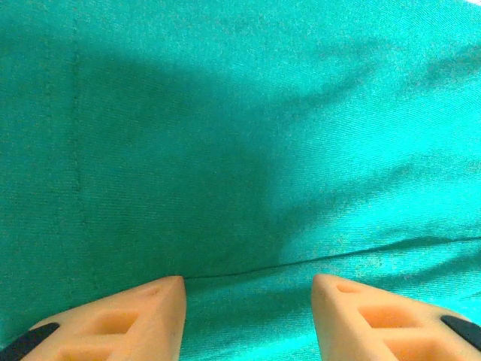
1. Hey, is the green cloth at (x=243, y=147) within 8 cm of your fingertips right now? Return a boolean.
true
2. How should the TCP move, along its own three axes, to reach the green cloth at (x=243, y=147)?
0.2 cm to the left, 3.8 cm up, 2.8 cm forward
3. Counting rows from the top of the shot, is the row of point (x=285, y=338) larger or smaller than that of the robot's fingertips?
larger
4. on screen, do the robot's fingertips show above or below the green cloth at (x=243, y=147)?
below
